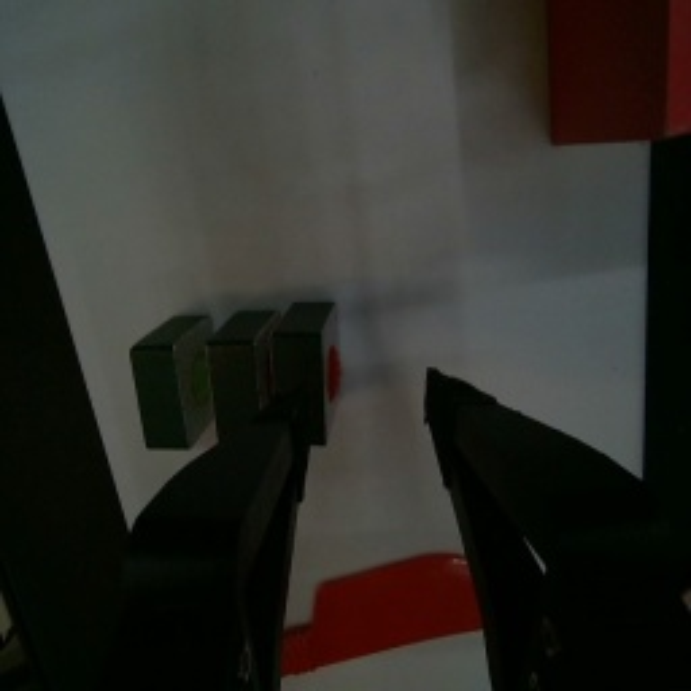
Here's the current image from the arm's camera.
- Taking depth into account, what's the distance between pixel (228,454) and pixel (211,98)? Answer in cm.
- 13.5 cm.
- Camera distance of pixel (66,74)? Answer in cm.
- 18.2 cm.
- What distance is pixel (211,98) from the camera at? Answer in cm.
- 18.2 cm.
- Less than 11 cm between the lens and pixel (576,219)? Answer yes or no.
- No.
- How much greater is the camera distance to pixel (128,425) than to pixel (233,568)? Answer in cm.
- 14.6 cm.
- Pixel (263,120) and pixel (128,425): distance? Answer in cm.
- 13.6 cm.
